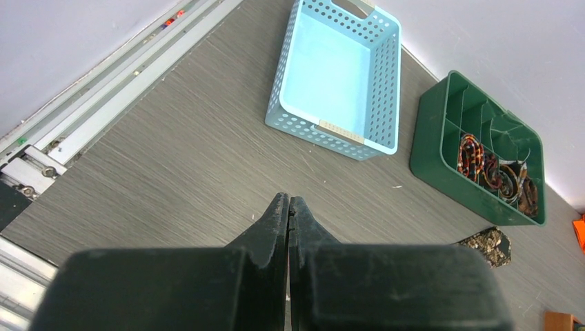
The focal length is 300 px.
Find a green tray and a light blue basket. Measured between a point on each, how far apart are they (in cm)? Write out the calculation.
Green tray: pixel (457, 109), depth ~ 61.5 cm
Light blue basket: pixel (334, 105), depth ~ 54.7 cm
Gap across the image ~ 26.7 cm
Depth gap = 61.5 - 54.7 = 6.8 cm
Straight-line distance = sqrt(gap across the image**2 + depth gap**2) = sqrt(26.7**2 + 6.8**2) = 27.6 cm
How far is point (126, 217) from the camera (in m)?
0.358
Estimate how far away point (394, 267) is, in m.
0.033
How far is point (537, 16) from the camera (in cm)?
55.2
